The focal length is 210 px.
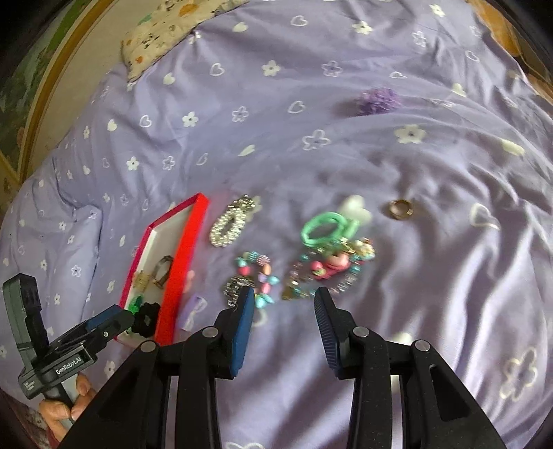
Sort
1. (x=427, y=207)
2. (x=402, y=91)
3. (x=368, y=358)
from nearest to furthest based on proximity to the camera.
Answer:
(x=368, y=358) → (x=427, y=207) → (x=402, y=91)

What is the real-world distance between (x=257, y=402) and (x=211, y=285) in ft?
0.516

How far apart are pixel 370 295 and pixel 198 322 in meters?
0.194

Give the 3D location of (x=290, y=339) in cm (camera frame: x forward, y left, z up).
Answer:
(16.2, -0.8, -8.5)

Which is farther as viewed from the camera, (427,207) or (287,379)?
(427,207)

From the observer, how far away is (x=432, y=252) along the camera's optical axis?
0.140 metres

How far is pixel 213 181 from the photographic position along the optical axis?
0.398 meters

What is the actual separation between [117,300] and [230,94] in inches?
22.76

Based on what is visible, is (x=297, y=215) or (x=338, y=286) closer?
(x=338, y=286)

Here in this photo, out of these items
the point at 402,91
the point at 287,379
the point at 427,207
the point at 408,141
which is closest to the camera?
the point at 287,379

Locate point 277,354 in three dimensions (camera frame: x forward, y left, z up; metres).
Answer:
(0.157, 0.003, -0.097)

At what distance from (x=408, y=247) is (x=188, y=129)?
0.560 m

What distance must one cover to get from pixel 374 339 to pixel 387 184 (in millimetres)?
179

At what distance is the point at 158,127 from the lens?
457mm

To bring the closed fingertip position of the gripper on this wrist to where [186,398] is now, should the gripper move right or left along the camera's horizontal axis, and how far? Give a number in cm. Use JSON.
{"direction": "left", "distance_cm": 2.9}

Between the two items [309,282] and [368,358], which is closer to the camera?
[368,358]

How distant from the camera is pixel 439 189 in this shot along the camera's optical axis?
16.6cm

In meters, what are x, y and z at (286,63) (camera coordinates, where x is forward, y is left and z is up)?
(0.370, -0.012, 0.402)

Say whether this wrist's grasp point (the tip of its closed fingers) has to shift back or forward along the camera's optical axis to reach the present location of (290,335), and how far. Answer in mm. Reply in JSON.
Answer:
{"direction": "forward", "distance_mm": 36}

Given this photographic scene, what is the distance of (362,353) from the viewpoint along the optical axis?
6.6 centimetres

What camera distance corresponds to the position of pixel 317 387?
4.93 inches

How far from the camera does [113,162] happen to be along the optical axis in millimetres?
499

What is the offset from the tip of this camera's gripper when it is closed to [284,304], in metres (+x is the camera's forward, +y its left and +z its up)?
(0.060, -0.002, -0.026)

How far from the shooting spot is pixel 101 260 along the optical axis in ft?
1.898

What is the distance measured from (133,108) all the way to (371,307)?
2.255ft

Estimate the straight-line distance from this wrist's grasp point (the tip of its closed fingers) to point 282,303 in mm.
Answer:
67

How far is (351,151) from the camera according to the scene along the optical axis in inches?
10.00
